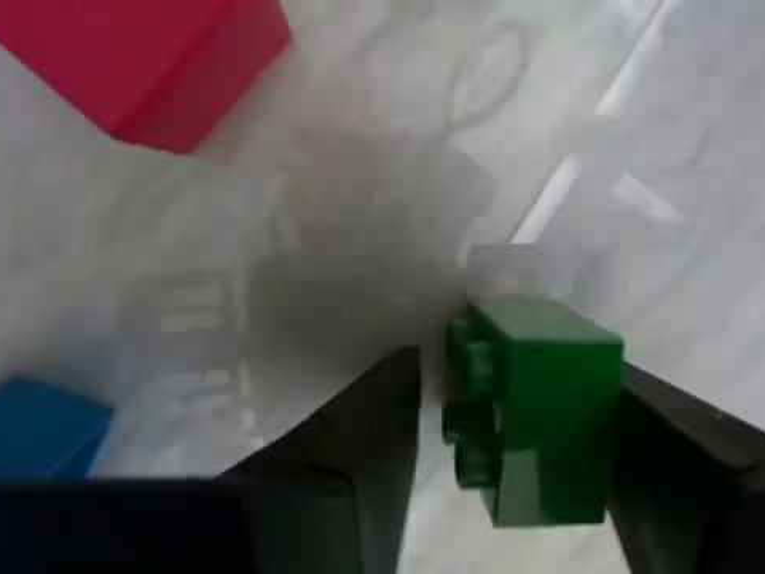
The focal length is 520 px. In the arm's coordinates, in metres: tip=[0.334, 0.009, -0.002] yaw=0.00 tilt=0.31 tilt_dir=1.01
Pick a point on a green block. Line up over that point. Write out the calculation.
Green block: at (534, 359)
Spot straight below the gripper: (491, 374)
Offset right in the picture: about -0.002 m
Offset up in the picture: about 0.011 m
Picture right, in the arm's axes = (cos(yaw), sin(yaw)) = (cos(0.00), sin(0.00)) = (1.000, 0.000)
Picture up, in the arm's axes = (-sin(yaw), cos(yaw)) = (0.000, 1.000)
Move = offset right * picture right + offset up * picture up = -0.002 * (1.000, 0.000) + 0.011 * (0.000, 1.000) = (-0.002, 0.011) m
Goal = tip + move = (0.334, 0.009) + (-0.002, 0.011) = (0.332, 0.020) m
Length of the move = sqrt((-0.002)^2 + 0.011^2) = 0.011 m
Lined up already (within 0.02 m)? 0.011 < 0.02, so yes
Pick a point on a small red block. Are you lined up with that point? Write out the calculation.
Small red block: at (152, 62)
Spot straight below the gripper: (491, 374)
Offset right in the picture: about -0.053 m
Offset up in the picture: about 0.051 m
Picture right, in the arm's axes = (cos(yaw), sin(yaw)) = (cos(0.00), sin(0.00)) = (1.000, 0.000)
Picture up, in the arm's axes = (-sin(yaw), cos(yaw)) = (0.000, 1.000)
Move = offset right * picture right + offset up * picture up = -0.053 * (1.000, 0.000) + 0.051 * (0.000, 1.000) = (-0.053, 0.051) m
Goal = tip + move = (0.334, 0.009) + (-0.053, 0.051) = (0.281, 0.060) m
Length of the move = sqrt((-0.053)^2 + 0.051^2) = 0.074 m
Lined up (within 0.02 m)? 0.074 >= 0.02, so no
